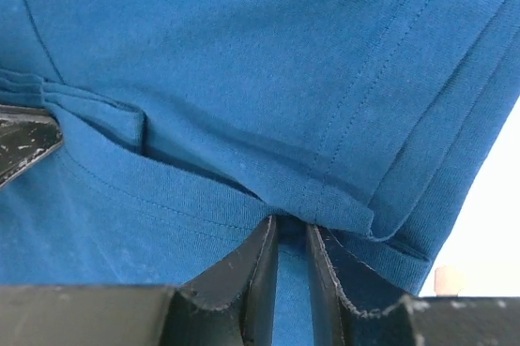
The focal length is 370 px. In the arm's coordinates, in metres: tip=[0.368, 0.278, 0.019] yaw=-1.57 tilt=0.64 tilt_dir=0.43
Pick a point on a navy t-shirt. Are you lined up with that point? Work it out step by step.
Navy t-shirt: pixel (269, 63)
Where the gripper would land if lowered straight down: (291, 225)
Offset right in the picture ≈ -0.007 m
Offset up in the picture ≈ 0.063 m
Picture right, in the arm's axes = (cos(yaw), sin(yaw)) = (cos(-1.57), sin(-1.57)) = (0.001, -1.000)
Picture up, in the arm's axes = (-sin(yaw), cos(yaw)) = (1.000, 0.001)
Move = offset right × picture right + offset up × picture up = -0.007 × (0.001, -1.000) + 0.063 × (1.000, 0.001) = (0.063, 0.007) m
Target = tip + move = (0.368, 0.278) + (0.063, 0.007) = (0.431, 0.285) m
Length of the move = √(0.063² + 0.007²) = 0.063 m
Lined up (within 0.02 m)? 0.063 ≥ 0.02, so no
